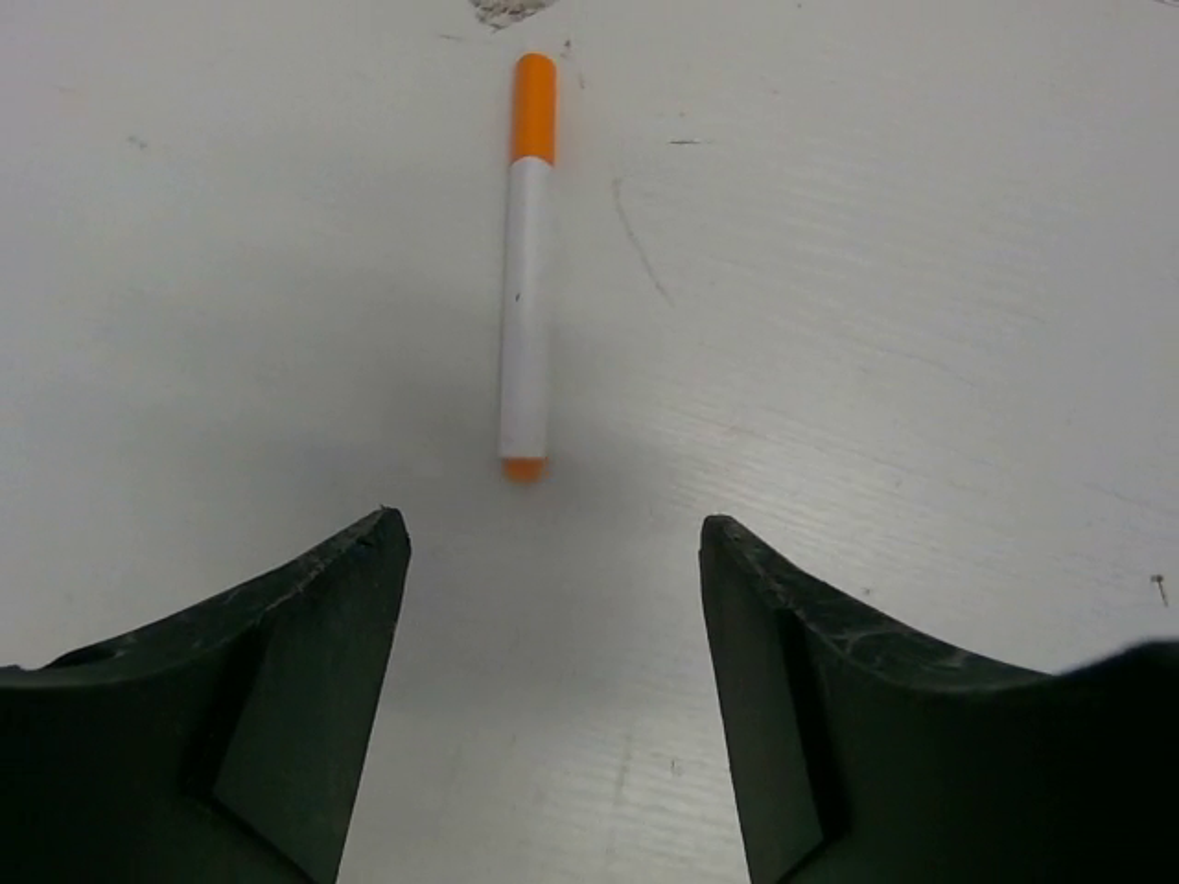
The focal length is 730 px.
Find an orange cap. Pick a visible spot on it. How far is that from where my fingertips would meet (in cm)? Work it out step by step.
Where the fingertips would meet: at (549, 530), depth: about 14.9 cm
Orange cap: at (535, 118), depth: about 20.9 cm
Ahead = object depth - fingertip depth = 20.9 - 14.9 = 6.0 cm
Right of the fingertips: about -0.6 cm
Down from the fingertips: about -11.3 cm
Distance = sqrt(ahead^2 + right^2 + down^2) = sqrt(6.0^2 + (-0.6)^2 + (-11.3)^2) = 12.8 cm
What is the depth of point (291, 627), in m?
0.095
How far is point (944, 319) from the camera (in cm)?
21.3
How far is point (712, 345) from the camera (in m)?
0.214
